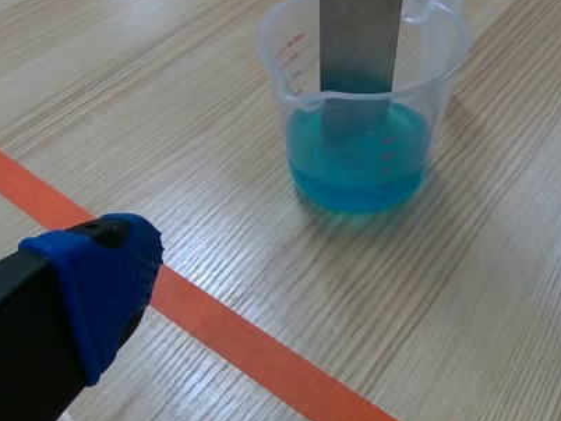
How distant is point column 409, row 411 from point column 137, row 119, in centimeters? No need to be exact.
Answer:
23
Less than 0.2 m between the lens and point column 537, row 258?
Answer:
no
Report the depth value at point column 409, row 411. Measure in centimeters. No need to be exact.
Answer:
21
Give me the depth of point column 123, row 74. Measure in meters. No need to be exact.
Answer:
0.37
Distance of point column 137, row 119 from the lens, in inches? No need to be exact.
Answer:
13
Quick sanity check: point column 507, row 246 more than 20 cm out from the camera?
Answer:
yes
